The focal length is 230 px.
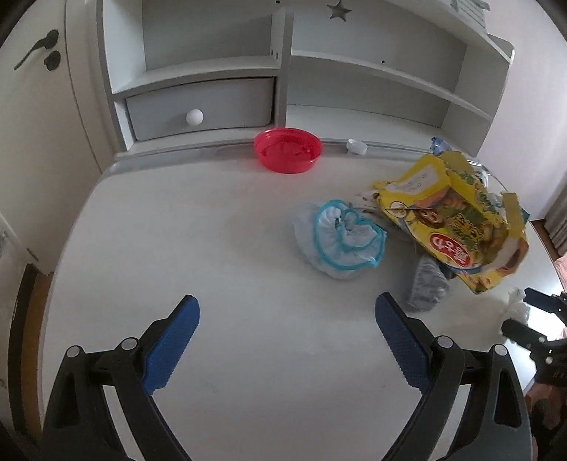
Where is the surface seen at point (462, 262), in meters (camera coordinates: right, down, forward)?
(0.149, 0.026, 0.144)

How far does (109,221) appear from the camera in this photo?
0.20 meters

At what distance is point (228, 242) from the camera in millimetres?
192

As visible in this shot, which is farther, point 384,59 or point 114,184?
point 384,59

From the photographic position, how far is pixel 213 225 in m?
0.20

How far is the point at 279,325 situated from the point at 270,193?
0.14 meters

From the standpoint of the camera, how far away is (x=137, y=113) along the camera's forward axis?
0.26m

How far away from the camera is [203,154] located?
10.96 inches

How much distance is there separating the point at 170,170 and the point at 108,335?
20.5 cm

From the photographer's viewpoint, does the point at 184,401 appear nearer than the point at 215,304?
Yes

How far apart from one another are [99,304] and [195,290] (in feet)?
0.31

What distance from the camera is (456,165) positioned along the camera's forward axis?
0.16m

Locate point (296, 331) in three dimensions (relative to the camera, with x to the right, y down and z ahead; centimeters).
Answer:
(0.9, 7.0, 14.7)

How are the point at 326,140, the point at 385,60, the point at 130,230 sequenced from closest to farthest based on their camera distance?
the point at 130,230, the point at 326,140, the point at 385,60

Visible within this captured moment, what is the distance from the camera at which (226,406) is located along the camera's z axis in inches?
4.30

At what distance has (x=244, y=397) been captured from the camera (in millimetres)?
115

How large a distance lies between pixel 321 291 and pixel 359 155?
22.1 cm

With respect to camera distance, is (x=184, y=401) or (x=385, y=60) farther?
(x=385, y=60)

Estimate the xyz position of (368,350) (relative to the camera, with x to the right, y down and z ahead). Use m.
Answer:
(0.061, 0.086, 0.138)

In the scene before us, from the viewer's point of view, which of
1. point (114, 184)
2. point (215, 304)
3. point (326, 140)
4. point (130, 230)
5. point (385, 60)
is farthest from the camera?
point (385, 60)

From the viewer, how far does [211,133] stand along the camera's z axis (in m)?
0.31

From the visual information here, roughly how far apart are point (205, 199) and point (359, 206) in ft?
0.50

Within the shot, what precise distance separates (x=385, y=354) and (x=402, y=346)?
3.13 inches
